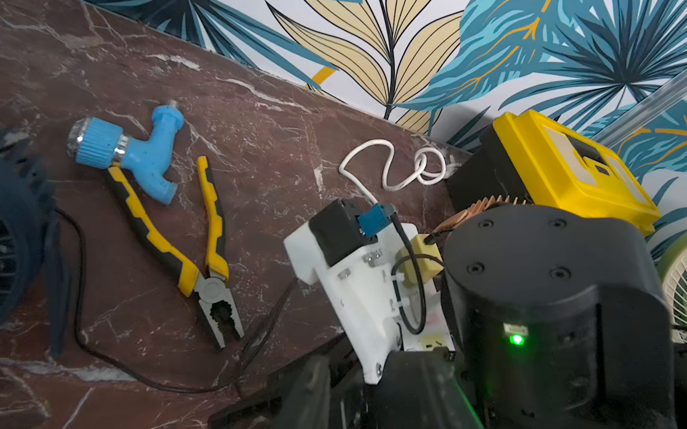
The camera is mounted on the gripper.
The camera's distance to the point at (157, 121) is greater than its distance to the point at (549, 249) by 216 mm.
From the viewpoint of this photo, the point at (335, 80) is 527 mm away.
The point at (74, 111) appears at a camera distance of 316 mm.
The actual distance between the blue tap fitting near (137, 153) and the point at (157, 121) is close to 49 mm.
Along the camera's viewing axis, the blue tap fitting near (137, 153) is 296 mm out.
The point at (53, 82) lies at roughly 320 mm from the camera.
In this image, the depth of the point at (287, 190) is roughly 391 mm.
